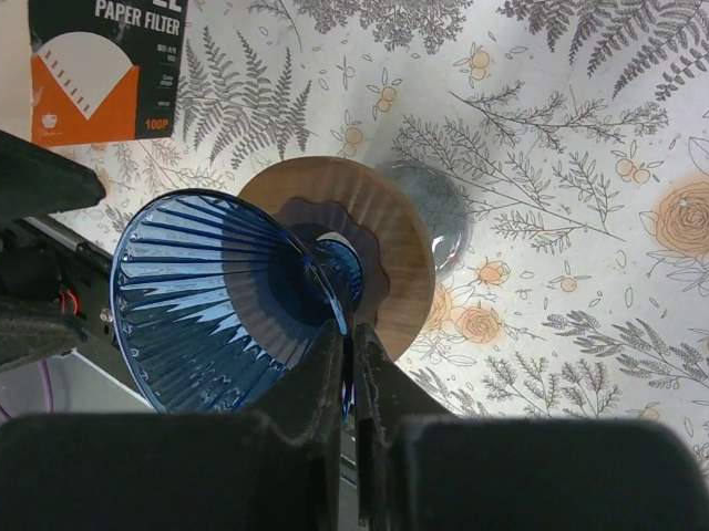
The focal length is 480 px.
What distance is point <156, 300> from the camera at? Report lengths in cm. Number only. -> 17.4
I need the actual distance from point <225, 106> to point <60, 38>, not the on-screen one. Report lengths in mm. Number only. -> 118
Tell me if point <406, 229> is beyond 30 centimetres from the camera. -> No
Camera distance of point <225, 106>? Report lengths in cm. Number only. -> 36.7
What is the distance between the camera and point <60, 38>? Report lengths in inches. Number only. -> 10.7
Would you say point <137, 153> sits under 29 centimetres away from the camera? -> No
